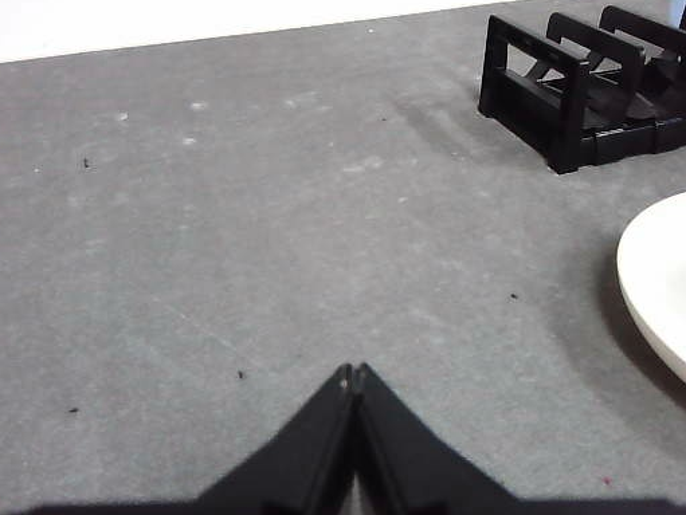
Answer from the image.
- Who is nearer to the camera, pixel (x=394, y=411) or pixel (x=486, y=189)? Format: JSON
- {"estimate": "pixel (x=394, y=411)"}
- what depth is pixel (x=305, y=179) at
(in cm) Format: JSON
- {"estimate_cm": 42.4}
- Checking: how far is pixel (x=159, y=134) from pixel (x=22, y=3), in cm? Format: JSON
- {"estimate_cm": 27.7}
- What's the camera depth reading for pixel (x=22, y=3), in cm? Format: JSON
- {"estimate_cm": 62.6}
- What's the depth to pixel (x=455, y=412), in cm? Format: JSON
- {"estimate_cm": 25.9}
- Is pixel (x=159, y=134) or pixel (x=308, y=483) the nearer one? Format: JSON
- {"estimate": "pixel (x=308, y=483)"}
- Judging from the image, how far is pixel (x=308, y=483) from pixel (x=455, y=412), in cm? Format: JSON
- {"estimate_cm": 18.8}
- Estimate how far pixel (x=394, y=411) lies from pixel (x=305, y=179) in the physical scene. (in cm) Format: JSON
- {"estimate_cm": 33.1}
